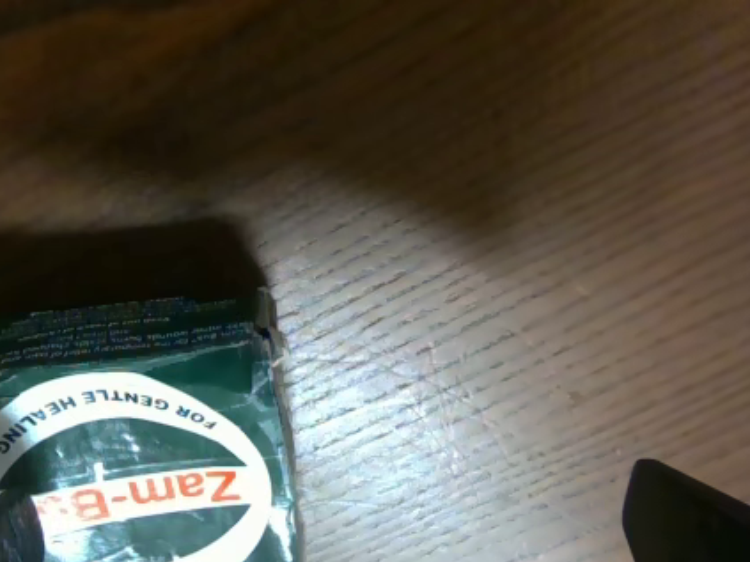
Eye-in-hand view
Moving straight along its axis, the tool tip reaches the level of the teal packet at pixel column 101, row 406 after 1.1 cm.
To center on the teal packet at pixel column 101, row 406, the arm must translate left.
